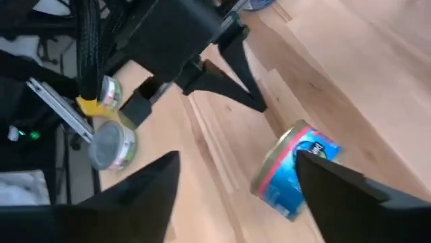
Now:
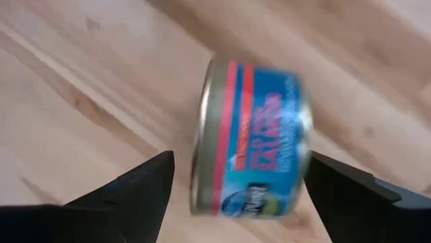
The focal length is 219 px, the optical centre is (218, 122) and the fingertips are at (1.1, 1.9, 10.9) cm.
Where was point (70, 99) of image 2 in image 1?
[196, 138]
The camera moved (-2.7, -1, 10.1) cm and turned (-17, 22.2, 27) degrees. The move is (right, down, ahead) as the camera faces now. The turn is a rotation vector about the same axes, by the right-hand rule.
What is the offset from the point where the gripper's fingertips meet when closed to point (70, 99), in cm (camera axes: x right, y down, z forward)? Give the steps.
In image 1: (196, 138)
Lens distortion: small, but the point shifts too little to triangulate reliably
Depth ~ 18.1 cm
Right of the camera ~ -12.4 cm
Down from the camera ~ -1.9 cm
From the fingertips = (right, down, depth) - fingertips = (-12.4, -1.9, 18.1) - (1.1, 1.9, 10.9) = (-13.5, -3.8, 7.2) cm
Between the fingers? no
